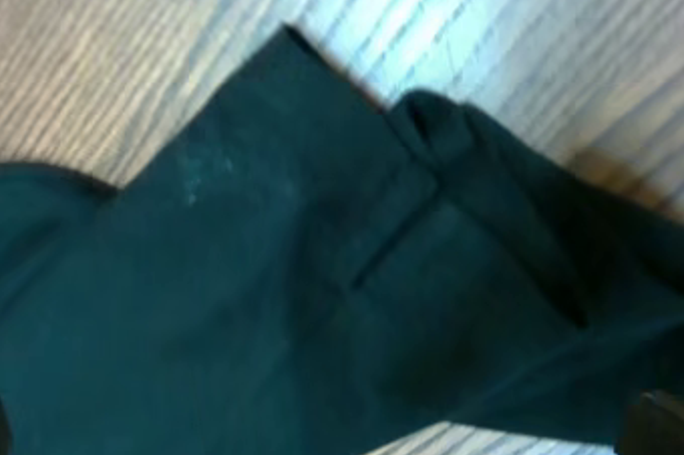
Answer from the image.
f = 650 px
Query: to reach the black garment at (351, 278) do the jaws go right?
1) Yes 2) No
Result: 1
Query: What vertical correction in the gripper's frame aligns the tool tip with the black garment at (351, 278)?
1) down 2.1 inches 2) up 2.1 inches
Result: 1
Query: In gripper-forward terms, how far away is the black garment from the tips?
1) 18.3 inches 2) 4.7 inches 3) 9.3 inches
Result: 2
